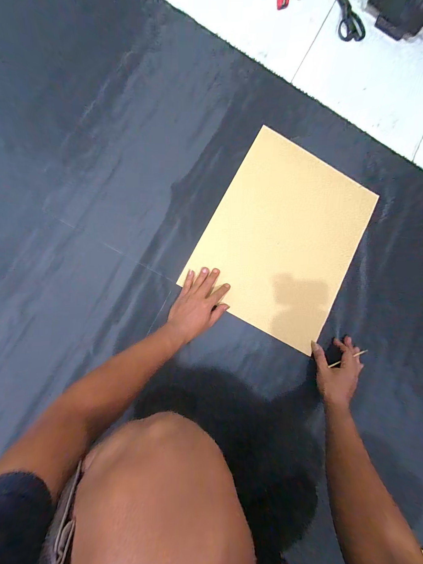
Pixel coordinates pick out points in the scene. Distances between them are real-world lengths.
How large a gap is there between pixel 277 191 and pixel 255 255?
0.516ft

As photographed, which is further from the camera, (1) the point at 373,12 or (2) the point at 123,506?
(1) the point at 373,12

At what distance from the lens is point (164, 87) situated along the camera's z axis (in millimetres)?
535

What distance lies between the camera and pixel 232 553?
0.451 ft

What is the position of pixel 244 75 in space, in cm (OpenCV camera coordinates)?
(7.9, -51.1, 55.8)

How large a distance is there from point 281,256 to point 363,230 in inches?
9.23

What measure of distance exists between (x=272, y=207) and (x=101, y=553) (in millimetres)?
570

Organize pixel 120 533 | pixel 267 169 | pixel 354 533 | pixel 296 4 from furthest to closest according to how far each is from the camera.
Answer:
1. pixel 296 4
2. pixel 267 169
3. pixel 354 533
4. pixel 120 533

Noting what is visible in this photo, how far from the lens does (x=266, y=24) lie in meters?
0.586

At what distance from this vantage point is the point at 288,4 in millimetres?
594

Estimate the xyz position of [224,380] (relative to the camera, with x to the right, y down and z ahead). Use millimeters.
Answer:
(26, 214, 525)

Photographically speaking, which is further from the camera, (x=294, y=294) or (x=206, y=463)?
(x=294, y=294)

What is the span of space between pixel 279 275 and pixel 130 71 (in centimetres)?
59.2

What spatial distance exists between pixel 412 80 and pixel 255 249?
65.2 cm

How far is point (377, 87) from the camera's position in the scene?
620mm

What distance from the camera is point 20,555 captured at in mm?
167

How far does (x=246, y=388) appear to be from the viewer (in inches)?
20.77

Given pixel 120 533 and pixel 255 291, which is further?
pixel 255 291

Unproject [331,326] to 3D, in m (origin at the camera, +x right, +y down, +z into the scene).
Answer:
(0.283, 0.102, 0.575)

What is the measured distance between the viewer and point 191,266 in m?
0.523

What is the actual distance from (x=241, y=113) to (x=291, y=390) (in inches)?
26.28

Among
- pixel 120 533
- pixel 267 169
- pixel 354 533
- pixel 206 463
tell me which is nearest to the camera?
pixel 120 533

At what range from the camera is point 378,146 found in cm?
63.8
